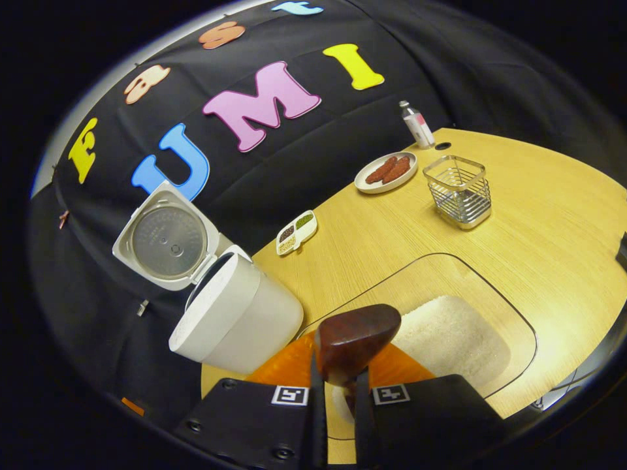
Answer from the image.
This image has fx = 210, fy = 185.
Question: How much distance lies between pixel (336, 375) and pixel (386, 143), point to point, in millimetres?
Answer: Just about 910 mm.

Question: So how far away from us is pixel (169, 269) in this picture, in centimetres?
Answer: That's 42.4 cm.

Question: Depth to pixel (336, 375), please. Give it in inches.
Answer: About 3.1 in from the camera.

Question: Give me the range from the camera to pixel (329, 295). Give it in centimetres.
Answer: 39.1 cm, roughly.

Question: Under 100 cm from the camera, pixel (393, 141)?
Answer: yep

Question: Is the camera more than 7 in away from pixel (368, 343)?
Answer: nope

